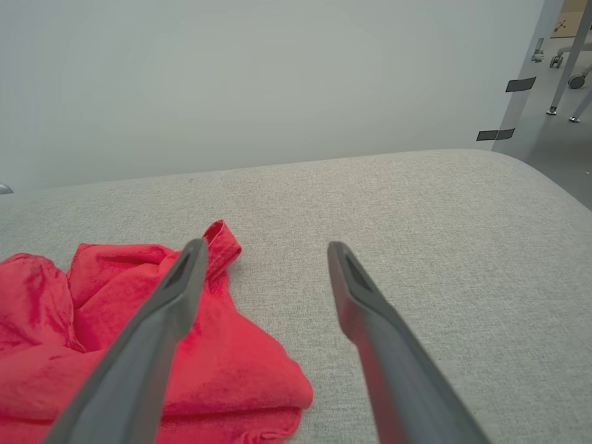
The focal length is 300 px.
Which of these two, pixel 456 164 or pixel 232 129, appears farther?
pixel 232 129

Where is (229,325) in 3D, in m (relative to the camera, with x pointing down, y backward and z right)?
(0.068, -0.194, -0.043)

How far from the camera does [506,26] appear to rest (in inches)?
19.83

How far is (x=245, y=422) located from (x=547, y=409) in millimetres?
183

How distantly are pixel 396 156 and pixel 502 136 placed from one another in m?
0.322

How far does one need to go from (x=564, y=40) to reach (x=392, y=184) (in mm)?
2781

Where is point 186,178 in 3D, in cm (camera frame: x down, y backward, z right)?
(-6.5, -43.4, -16.2)

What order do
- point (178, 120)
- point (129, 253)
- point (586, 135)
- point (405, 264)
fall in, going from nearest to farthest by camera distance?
point (129, 253)
point (405, 264)
point (178, 120)
point (586, 135)

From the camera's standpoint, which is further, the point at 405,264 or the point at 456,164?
the point at 456,164

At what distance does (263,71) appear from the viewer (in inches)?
21.03

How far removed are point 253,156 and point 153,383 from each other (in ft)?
2.006

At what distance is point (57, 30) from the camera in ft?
1.540

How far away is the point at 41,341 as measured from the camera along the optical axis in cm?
20.5

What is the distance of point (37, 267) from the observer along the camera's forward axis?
0.241 metres

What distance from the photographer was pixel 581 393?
7.90 inches

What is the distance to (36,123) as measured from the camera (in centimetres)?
58.2

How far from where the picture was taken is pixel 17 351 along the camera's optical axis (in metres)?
0.202
